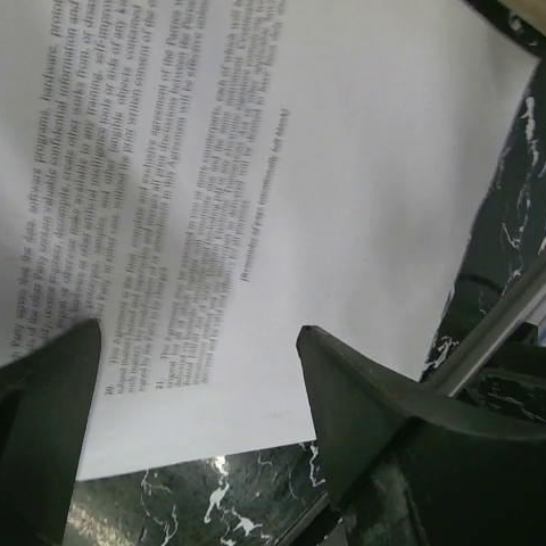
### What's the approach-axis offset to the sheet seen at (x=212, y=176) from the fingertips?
2 inches.

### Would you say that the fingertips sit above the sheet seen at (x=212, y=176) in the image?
No.

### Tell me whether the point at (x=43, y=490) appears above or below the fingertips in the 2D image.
Below.

